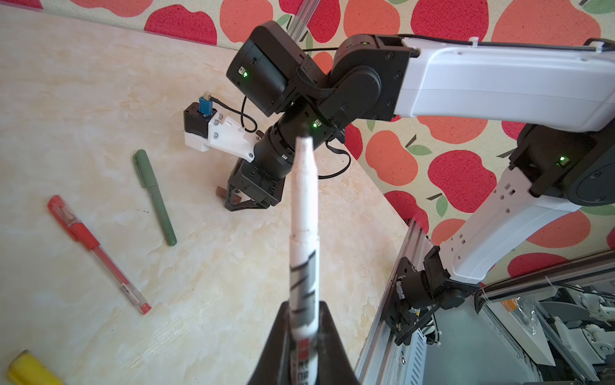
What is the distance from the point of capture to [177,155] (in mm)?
343

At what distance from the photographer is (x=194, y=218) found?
30.7 cm

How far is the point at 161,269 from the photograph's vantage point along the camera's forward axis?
0.831 feet

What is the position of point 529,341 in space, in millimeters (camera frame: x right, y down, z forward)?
(710, 450, 676)

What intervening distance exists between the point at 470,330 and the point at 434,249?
1.156 feet

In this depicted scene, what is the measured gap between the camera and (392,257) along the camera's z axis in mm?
546

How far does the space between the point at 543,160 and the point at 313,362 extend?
33.4cm

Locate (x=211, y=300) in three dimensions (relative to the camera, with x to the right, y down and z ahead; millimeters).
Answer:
(-114, 130, 267)

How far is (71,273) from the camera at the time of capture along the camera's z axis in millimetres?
210

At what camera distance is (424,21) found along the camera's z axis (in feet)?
1.884

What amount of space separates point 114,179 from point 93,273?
11.0cm

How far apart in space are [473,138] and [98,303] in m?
0.800

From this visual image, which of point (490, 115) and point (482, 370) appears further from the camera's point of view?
point (482, 370)

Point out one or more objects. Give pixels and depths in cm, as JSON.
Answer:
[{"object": "red pen", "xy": [96, 251], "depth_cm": 22.7}, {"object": "white-barrelled pen", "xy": [304, 217], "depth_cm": 6.6}]

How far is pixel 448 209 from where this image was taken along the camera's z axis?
672 millimetres

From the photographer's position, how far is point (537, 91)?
0.561 feet

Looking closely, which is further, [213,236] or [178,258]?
[213,236]

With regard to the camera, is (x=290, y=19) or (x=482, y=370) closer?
(x=482, y=370)
